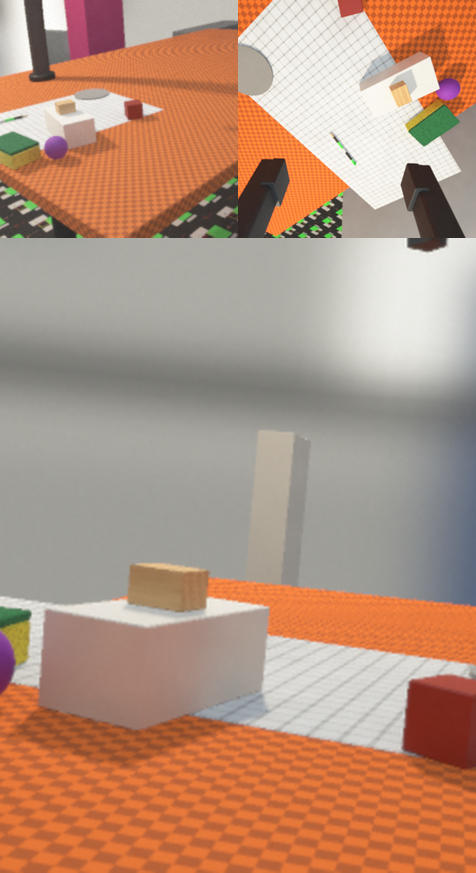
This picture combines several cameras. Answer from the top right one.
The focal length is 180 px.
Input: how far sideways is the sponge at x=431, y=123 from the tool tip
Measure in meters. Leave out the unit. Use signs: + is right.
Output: 0.174
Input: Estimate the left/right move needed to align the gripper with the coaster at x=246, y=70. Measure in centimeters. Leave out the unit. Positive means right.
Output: -20.3
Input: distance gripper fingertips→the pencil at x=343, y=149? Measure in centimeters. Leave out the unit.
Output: 33.2
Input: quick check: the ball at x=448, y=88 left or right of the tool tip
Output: right
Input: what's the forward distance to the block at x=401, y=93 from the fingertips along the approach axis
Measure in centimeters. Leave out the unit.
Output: 19.8
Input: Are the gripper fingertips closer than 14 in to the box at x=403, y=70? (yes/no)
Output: Yes
